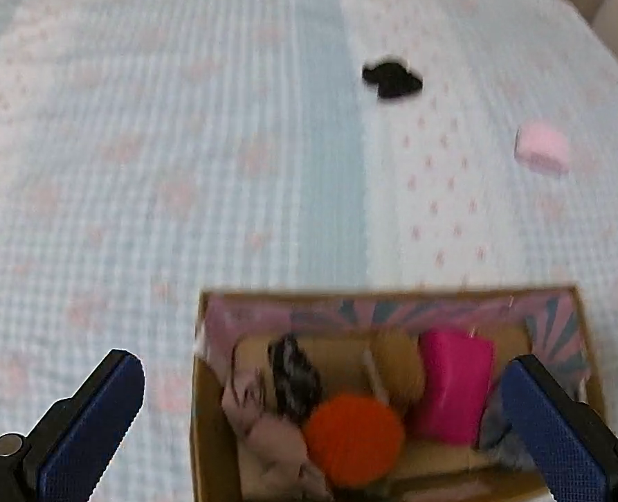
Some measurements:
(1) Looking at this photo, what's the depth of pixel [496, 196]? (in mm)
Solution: 495 millimetres.
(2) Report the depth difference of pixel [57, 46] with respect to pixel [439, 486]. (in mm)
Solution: Roughly 247 millimetres farther from the camera.
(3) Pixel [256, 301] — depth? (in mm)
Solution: Approximately 338 millimetres.
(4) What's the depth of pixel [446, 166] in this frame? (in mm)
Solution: Around 508 millimetres.
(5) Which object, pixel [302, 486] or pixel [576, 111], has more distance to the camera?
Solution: Looks like pixel [576, 111].
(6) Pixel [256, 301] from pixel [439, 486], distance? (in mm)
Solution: Close to 227 millimetres.
